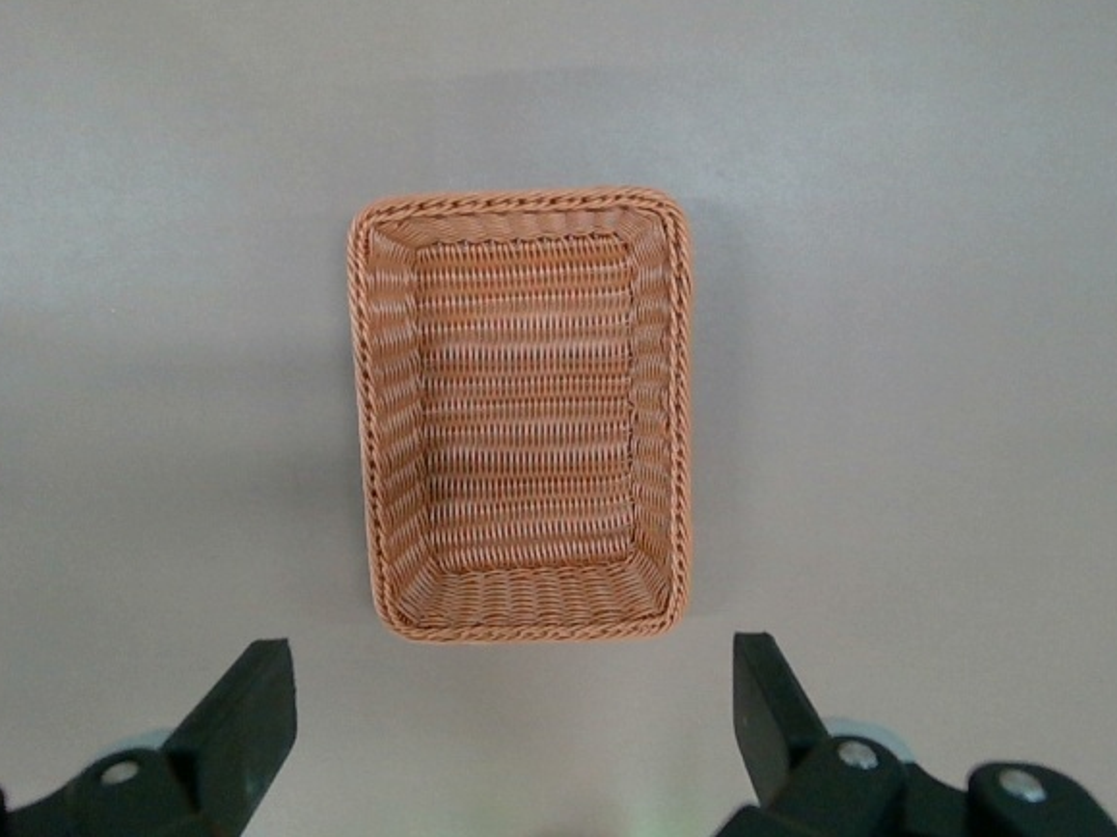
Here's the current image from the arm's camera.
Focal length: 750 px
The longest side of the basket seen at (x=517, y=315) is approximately 34.0 centimetres.
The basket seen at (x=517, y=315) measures 24.1 centimetres across.
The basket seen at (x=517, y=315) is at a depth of 59.9 centimetres.
